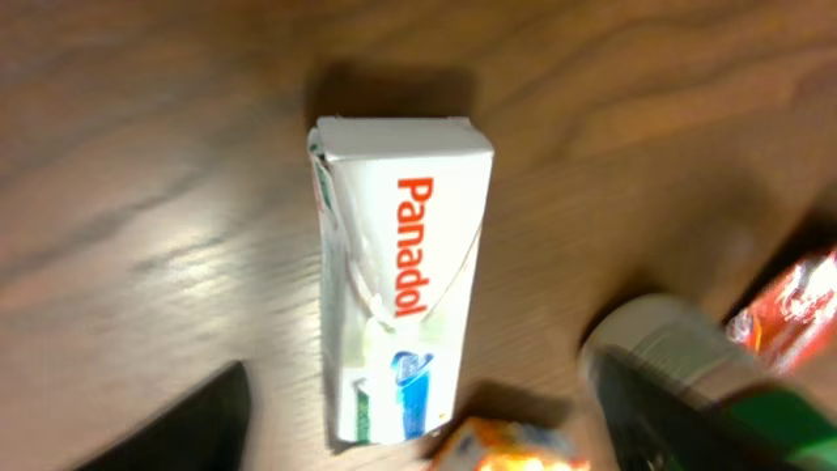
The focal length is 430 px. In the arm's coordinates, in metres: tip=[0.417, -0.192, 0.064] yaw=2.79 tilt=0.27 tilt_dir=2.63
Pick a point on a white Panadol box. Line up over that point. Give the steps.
White Panadol box: at (402, 169)
Where the gripper would land: (382, 296)
Offset right in the image ≈ 0.007 m
Offset up in the image ≈ 0.039 m
Image right, in the arm's axes = (cos(yaw), sin(yaw)) = (cos(2.79), sin(2.79)) = (-0.939, 0.344)
Image up, in the arm's axes = (-sin(yaw), cos(yaw)) = (-0.344, -0.939)
Move = offset right × image right + offset up × image up = 0.007 × (-0.939, 0.344) + 0.039 × (-0.344, -0.939) = (-0.020, -0.034) m
New position = tip + move = (0.417, -0.192) + (-0.020, -0.034) = (0.397, -0.226) m
Length of the move = √((-0.020)² + (-0.034)²) = 0.039 m
Lined up before the move (within 0.02 m)? 0.039 ≥ 0.02, so no
